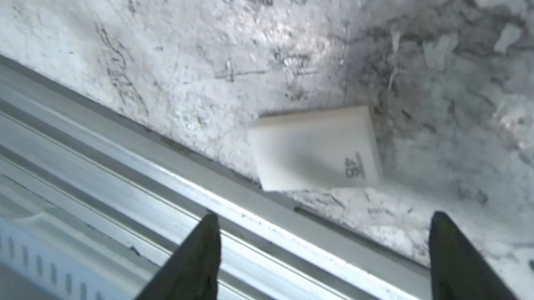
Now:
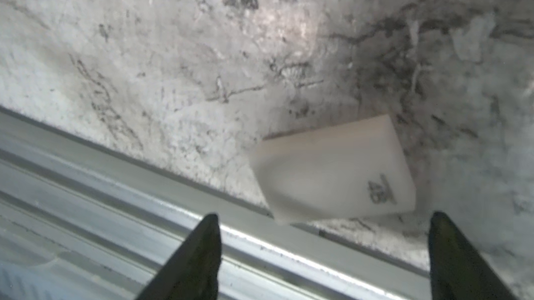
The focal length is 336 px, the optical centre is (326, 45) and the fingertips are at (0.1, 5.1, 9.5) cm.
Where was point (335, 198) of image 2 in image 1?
[315, 173]
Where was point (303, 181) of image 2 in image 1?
[289, 156]
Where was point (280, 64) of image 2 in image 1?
[283, 53]
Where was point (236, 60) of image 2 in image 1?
[246, 46]
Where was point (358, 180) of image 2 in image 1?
[336, 159]
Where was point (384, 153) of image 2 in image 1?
[360, 138]
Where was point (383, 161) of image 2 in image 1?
[358, 144]
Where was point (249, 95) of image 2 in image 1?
[253, 78]
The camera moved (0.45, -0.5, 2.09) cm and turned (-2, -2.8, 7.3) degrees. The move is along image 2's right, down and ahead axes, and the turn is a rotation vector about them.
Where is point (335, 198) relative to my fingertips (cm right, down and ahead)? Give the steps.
Match in image 1: (315, 173)
Lens distortion: small
With the camera's turn undone = (315, 173) rotated by (2, 2.8, -7.3) degrees = (347, 159)
Parallax in y = 159 - 198 = -39 px
Pixels from centre = 159 - 45 = 114 px
Depth = (focal length * move down - pixels from centre * move ahead) / parallax = (336 * (-0.5) - 114 * 2.09) / (-39) = (-168 - 238.26) / (-39) = -406.26 / (-39) = 10.4 cm
Right of the camera ~ 0.3 cm
Down from the camera ~ 4.4 cm
Offset = (right, down, depth) - fingertips = (0.3, 4.4, 10.4) - (0.1, 5.1, 9.5) = (0.2, -0.7, 0.9) cm
Between the fingers? maybe
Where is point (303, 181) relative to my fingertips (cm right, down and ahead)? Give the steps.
Match in image 1: (289, 156)
Lens distortion: small
With the camera's turn undone = (289, 156) rotated by (2, 2.8, -7.3) degrees = (319, 146)
Parallax in y = 146 - 181 = -35 px
Pixels from centre = 146 - 45 = 101 px
Depth = (focal length * move down - pixels from centre * move ahead) / parallax = (336 * (-0.5) - 101 * 2.09) / (-35) = (-168 - 211.09) / (-35) = -379.09 / (-35) = 10.8 cm
Right of the camera ~ -0.7 cm
Down from the camera ~ 4.1 cm
Offset = (right, down, depth) - fingertips = (-0.7, 4.1, 10.8) - (0.1, 5.1, 9.5) = (-0.8, -1.0, 1.3) cm
Between the fingers? no
